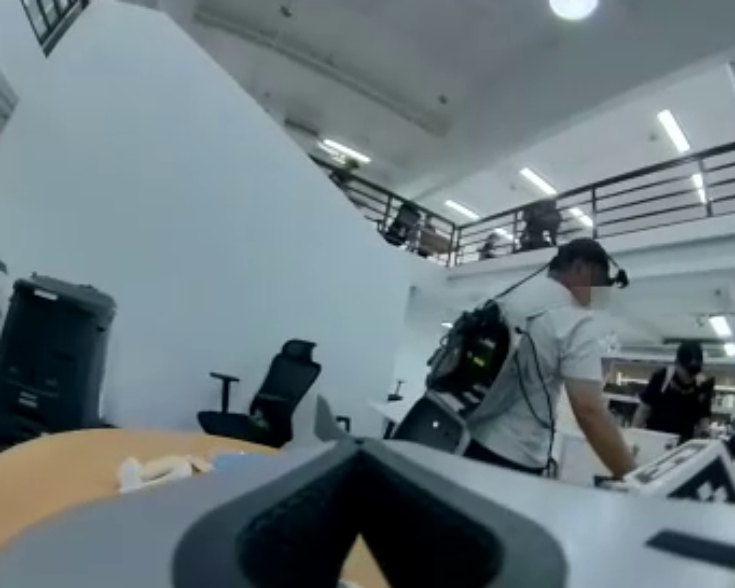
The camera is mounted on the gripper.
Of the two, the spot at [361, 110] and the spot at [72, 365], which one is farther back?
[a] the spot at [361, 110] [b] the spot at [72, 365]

[a] the spot at [361, 110]

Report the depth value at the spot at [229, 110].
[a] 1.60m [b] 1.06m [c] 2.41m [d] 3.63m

[c] 2.41m

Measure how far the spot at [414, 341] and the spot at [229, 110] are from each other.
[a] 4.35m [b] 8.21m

[a] 4.35m

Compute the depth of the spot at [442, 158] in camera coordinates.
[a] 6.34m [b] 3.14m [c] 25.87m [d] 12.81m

[a] 6.34m

